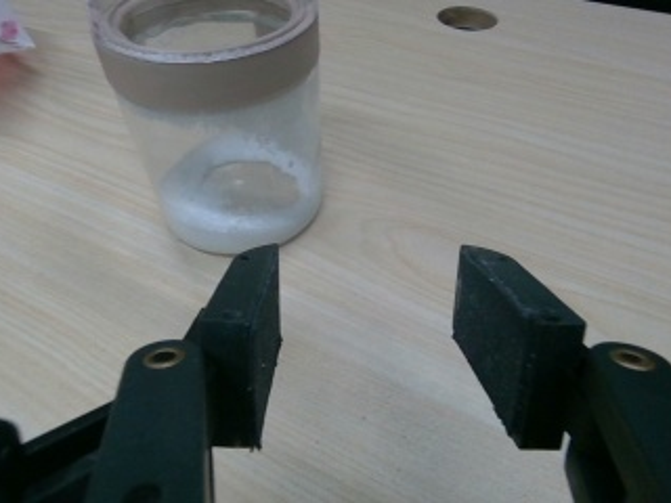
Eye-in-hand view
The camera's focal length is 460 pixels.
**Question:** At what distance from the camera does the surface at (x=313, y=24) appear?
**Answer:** 159 mm

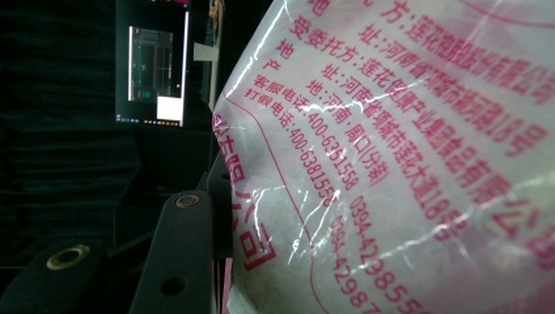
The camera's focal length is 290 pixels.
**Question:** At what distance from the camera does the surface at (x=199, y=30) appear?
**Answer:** 1763 mm

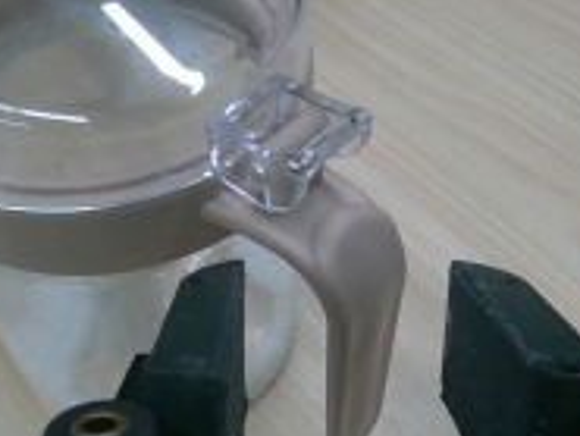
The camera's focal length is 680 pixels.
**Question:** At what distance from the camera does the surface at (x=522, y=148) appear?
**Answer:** 247 mm

